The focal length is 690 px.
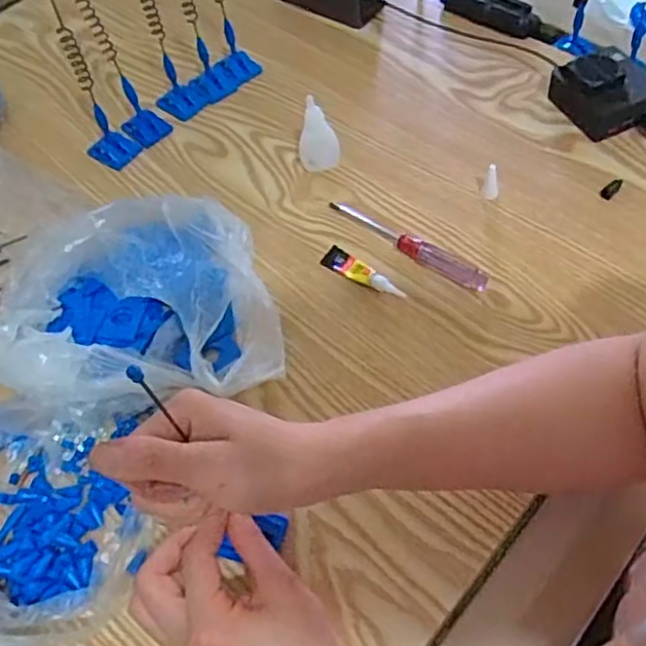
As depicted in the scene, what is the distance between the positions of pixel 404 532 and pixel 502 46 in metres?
0.500

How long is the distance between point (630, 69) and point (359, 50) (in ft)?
0.912

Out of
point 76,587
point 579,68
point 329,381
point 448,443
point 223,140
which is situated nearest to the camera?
point 448,443

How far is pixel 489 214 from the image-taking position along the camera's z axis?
580 millimetres

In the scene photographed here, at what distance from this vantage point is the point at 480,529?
44.6 cm

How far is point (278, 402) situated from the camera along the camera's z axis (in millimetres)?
512

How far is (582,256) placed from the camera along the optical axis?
0.551 m

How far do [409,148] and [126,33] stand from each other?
37.3 cm

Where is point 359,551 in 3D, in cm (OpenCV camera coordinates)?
(2.4, 14.4, 45.1)

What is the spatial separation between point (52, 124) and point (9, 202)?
0.363 ft

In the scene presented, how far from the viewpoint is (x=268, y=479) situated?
1.107 ft

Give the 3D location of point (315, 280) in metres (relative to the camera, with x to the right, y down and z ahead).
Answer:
(-0.005, -0.035, 0.569)

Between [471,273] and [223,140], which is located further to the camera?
[223,140]

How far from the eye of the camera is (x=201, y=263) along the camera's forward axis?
21.80 inches

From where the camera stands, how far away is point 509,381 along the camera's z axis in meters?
0.390

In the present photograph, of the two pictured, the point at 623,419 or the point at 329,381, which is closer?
the point at 623,419

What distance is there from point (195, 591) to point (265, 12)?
642 millimetres

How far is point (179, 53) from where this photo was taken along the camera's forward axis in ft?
2.476

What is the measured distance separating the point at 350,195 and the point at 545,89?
230 millimetres

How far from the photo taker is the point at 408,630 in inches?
16.75

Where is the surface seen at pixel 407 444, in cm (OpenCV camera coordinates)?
(4.5, 6.4, 36.9)

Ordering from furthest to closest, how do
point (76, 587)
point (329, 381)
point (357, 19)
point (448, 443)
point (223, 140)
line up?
point (357, 19)
point (223, 140)
point (329, 381)
point (76, 587)
point (448, 443)

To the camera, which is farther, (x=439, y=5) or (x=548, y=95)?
(x=439, y=5)
